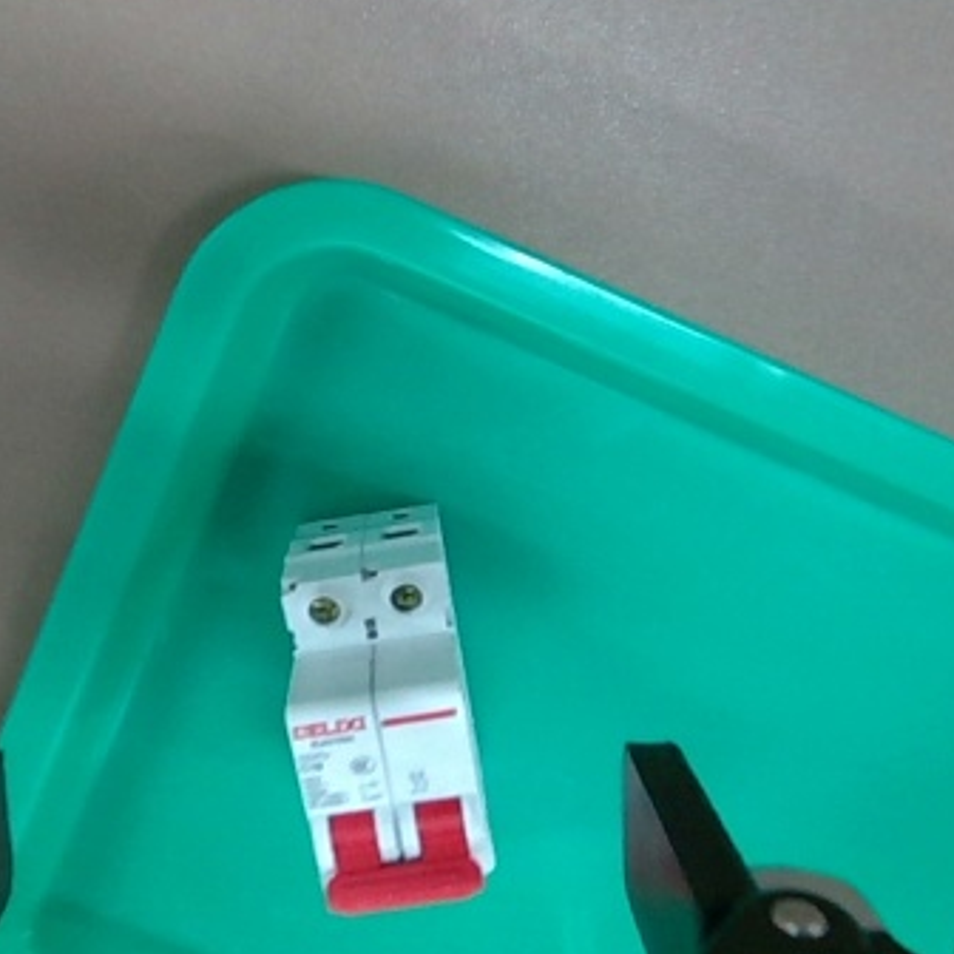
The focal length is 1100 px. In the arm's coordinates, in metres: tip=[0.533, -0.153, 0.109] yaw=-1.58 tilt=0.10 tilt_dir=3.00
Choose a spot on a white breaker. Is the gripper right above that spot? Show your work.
White breaker: at (376, 705)
Going straight down, the gripper lands at: (339, 566)
Error right in the image: about 0.008 m
Error up in the image: about -0.019 m
Image right, in the arm's axes = (cos(yaw), sin(yaw)) = (cos(-1.58), sin(-1.58)) = (-0.009, -1.000)
Image up, in the arm's axes = (-sin(yaw), cos(yaw)) = (1.000, -0.009)
Move = error right * image right + error up * image up = 0.008 * (-0.009, -1.000) + (-0.019) * (1.000, -0.009) = (-0.019, -0.008) m
Goal = tip + move = (0.533, -0.153) + (-0.019, -0.008) = (0.514, -0.161) m
Distance to move = sqrt((-0.019)^2 + (-0.008)^2) = 0.021 m
Lined up (within 0.02 m)? 0.021 >= 0.02, so no
